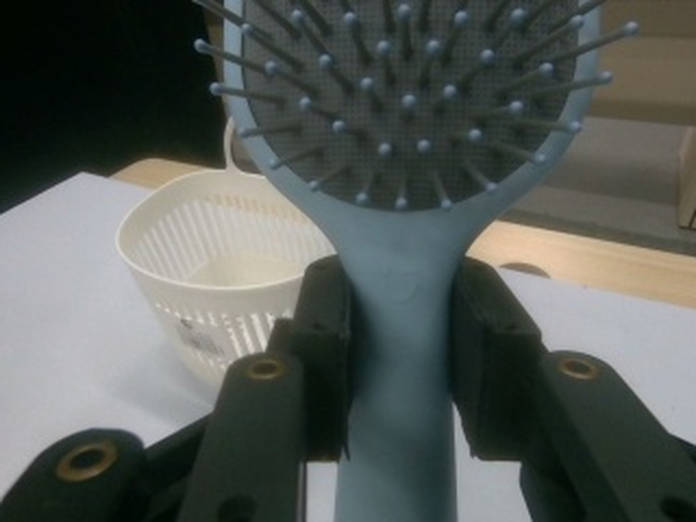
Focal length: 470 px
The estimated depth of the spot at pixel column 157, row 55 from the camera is 1.3m.
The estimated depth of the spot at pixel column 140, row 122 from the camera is 1.3m.
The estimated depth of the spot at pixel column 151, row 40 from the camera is 1.3m.
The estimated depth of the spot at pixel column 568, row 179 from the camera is 1.9m.
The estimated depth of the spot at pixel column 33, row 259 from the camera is 0.5m.
